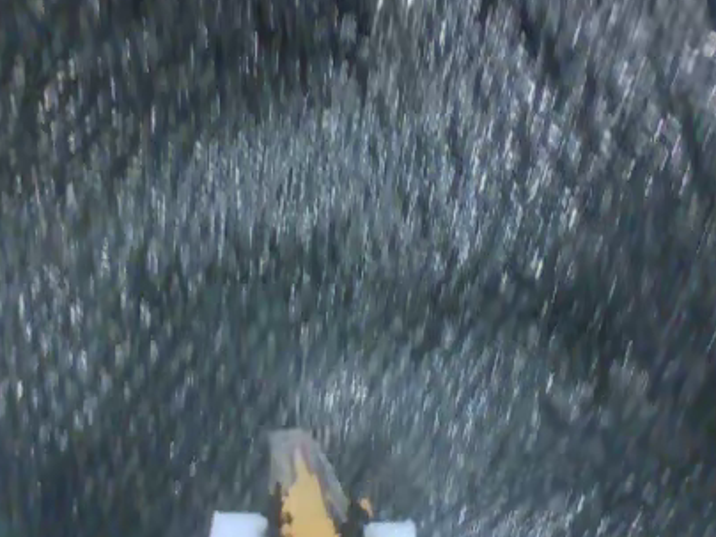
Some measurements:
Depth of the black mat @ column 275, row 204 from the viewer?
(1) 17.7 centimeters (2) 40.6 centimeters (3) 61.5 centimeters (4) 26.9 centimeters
2

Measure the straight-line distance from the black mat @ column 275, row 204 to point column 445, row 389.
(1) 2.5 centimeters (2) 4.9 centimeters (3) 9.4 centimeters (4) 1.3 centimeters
3

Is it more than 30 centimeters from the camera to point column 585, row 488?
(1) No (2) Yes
2

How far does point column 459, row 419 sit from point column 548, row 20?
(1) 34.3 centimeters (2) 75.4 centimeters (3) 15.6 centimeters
3

